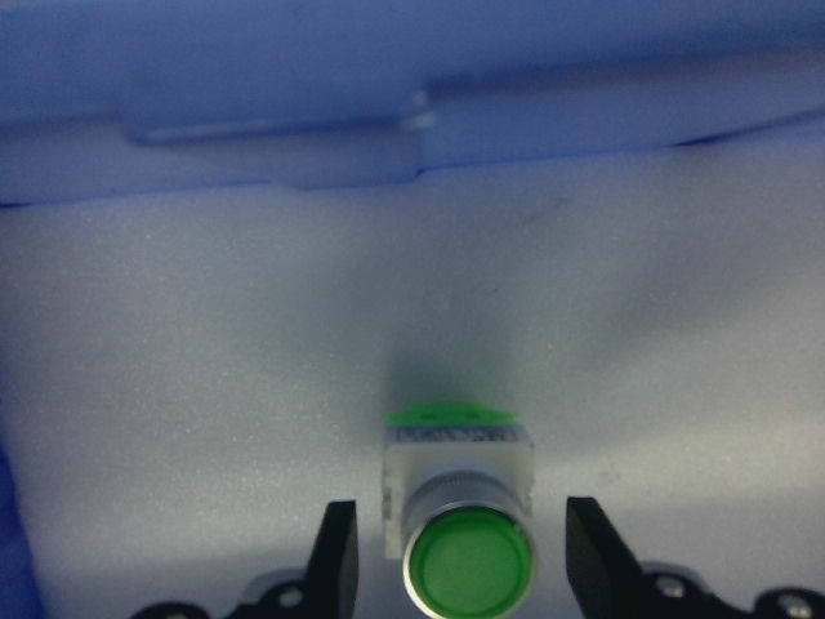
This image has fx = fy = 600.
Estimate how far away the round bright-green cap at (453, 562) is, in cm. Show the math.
True size ≈ 3.0 cm
Opposite edges: (409, 562), (533, 562)
Size in pixels = 533 − 409 = 124 px
Distance = focal length × true size ÷ size in pixels = 600 × 3.0 ÷ 124 = 14.5 cm
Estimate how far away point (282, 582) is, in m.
0.120
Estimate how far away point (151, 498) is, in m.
0.206
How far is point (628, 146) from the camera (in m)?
0.190
